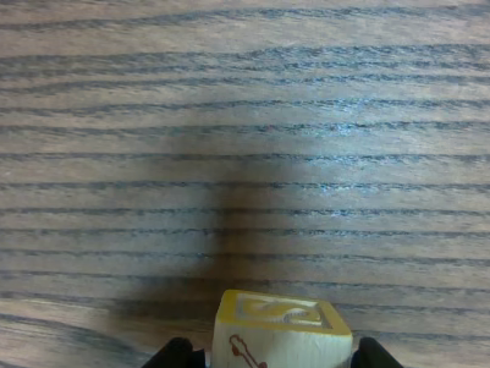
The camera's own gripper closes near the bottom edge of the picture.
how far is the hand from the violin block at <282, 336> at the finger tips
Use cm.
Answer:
1.5 centimetres, roughly.
